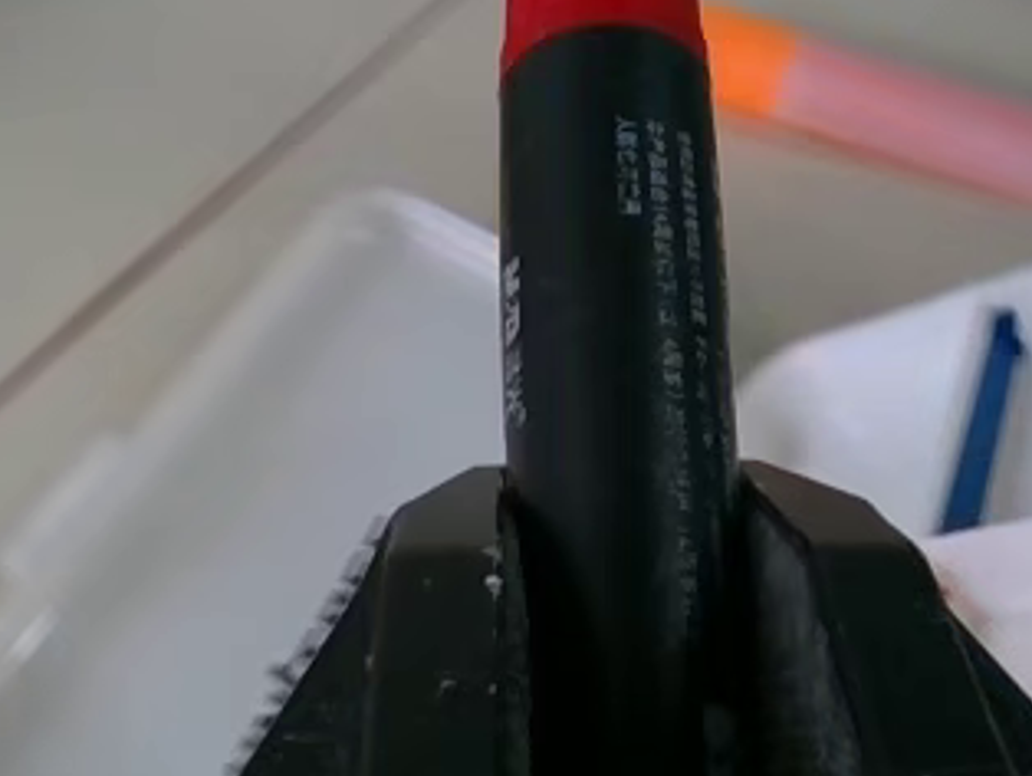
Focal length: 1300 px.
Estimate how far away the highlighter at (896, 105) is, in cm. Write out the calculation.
Actual size ≈ 2.6 cm
Edge pixels: (878, 163), (909, 66)
Size in the image = sqrt((909 - 878)^2 + (163 - 66)^2) = 102 px
Distance = focal length * actual size / size in the image = 1300 * 2.6 / 102 = 33.1 cm
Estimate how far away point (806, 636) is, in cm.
7.0
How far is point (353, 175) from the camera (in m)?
0.297
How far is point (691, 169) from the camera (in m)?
0.097
